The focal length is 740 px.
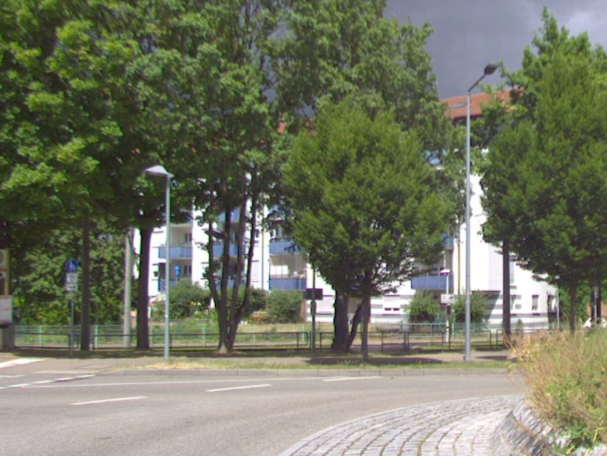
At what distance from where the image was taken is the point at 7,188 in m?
22.2

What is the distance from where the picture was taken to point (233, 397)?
13.9 metres

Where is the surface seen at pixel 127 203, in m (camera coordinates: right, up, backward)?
(-5.64, 0.74, -25.99)

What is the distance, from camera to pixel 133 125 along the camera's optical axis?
22.2 meters

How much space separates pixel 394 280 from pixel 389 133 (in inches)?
145

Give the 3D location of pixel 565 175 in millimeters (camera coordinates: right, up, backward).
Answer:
(7282, 1480, -19798)

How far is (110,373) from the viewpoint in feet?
65.3

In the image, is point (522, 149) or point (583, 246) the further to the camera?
point (522, 149)

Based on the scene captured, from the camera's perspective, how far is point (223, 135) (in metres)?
24.8

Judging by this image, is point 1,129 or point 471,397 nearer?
point 471,397

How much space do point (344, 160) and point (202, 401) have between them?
795cm

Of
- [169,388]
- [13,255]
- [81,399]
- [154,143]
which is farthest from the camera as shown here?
[13,255]

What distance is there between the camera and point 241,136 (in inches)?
935

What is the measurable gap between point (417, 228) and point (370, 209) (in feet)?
7.52

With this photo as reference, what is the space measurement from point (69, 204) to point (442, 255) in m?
12.9

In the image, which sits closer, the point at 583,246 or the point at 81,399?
the point at 81,399

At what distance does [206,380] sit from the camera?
58.5ft

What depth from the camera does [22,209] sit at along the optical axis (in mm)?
23310

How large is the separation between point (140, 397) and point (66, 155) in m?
9.64

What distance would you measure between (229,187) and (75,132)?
18.2 feet

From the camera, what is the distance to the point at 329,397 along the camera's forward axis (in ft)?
42.8

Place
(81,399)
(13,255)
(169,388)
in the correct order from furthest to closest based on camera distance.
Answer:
(13,255), (169,388), (81,399)

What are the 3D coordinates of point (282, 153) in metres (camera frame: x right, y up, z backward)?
(-0.54, 2.10, -22.16)
